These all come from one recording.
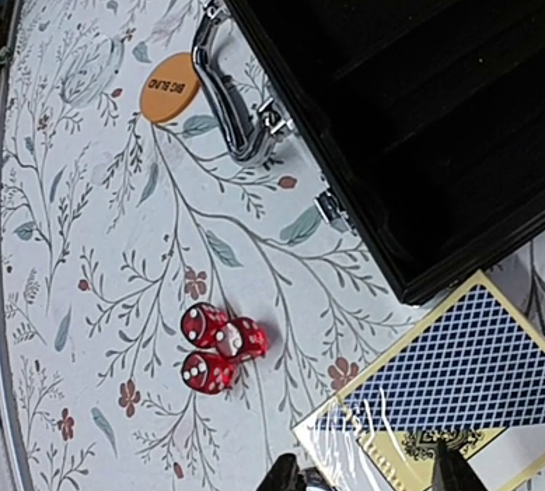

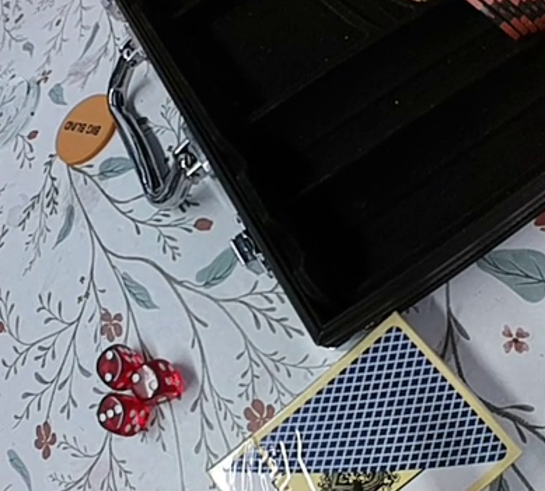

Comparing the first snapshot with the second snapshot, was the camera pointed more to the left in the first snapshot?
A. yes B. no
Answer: A.
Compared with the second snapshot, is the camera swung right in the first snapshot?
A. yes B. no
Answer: B.
